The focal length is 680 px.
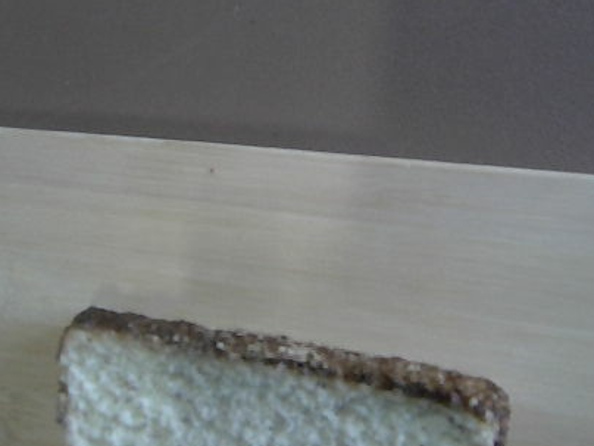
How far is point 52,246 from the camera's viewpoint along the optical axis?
0.198 meters

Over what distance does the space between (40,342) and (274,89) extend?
9.7 cm

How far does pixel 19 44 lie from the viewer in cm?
21.5

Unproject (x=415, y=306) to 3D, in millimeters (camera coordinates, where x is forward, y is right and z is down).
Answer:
(167, 29, 20)

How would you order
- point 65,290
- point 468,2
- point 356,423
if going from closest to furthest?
point 356,423 < point 468,2 < point 65,290

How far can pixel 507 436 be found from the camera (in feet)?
0.525

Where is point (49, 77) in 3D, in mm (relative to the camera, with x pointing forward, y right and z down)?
(211, -76, -45)

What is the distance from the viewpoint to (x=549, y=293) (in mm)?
158

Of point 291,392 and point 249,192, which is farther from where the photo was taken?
point 249,192

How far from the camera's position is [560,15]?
0.168 metres

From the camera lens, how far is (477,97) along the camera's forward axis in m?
0.174

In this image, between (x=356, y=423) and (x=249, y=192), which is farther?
(x=249, y=192)

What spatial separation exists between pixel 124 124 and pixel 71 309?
0.181 feet

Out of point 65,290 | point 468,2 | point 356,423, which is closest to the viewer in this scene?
point 356,423

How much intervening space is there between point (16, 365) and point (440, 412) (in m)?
0.122

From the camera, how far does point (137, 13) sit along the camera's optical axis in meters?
0.203

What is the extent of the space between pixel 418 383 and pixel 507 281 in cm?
3.3

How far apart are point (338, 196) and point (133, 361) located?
0.065m

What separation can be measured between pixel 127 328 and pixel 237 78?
7.5 cm

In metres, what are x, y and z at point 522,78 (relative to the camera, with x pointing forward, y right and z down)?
(0.170, 0.058, -0.037)

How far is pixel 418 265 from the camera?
0.167 m

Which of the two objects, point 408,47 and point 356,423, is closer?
point 356,423

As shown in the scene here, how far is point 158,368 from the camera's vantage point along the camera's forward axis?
6.63 inches
